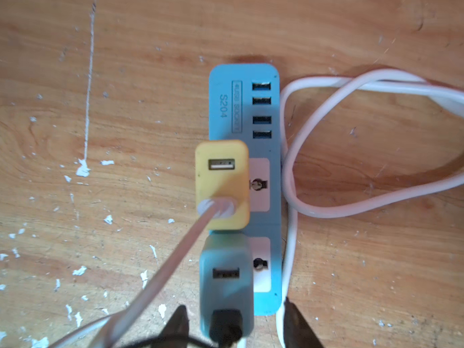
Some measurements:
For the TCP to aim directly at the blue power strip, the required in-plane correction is 3 mm to the right and 78 mm up.
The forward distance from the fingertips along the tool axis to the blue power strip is 107 mm.
